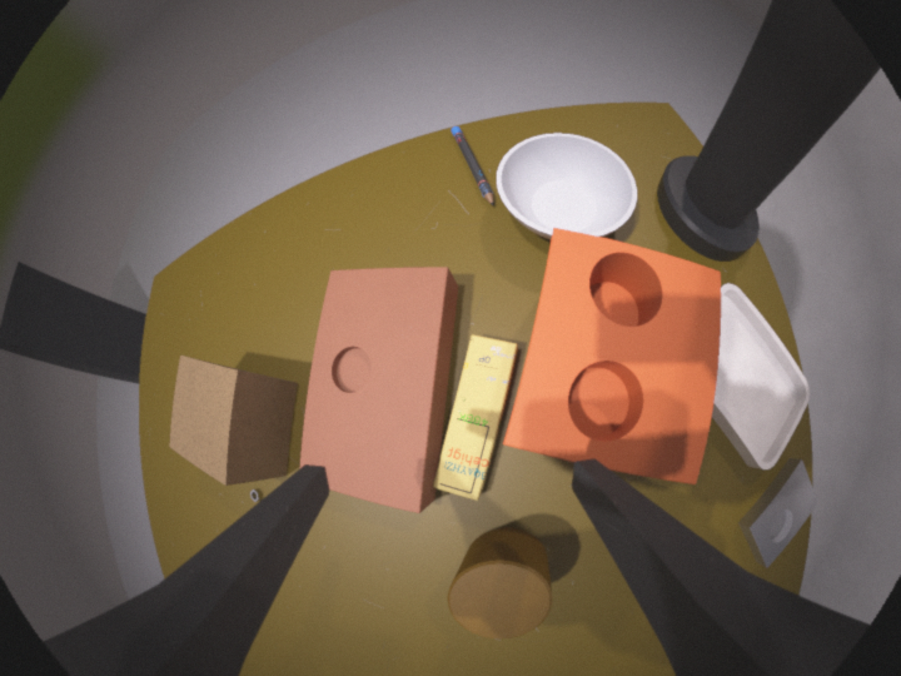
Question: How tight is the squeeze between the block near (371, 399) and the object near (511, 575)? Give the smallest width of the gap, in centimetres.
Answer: 3.6

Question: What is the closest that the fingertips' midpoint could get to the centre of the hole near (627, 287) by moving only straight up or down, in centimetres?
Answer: 9.8

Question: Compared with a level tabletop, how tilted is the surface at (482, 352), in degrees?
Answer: 0

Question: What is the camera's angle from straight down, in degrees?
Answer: 19

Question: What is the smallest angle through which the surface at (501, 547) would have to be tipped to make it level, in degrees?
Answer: 90

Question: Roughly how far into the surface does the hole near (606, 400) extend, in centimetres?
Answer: 1.9

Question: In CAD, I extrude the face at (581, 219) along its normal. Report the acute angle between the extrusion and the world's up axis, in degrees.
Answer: 0

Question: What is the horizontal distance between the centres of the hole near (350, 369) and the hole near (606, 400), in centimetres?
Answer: 13.2

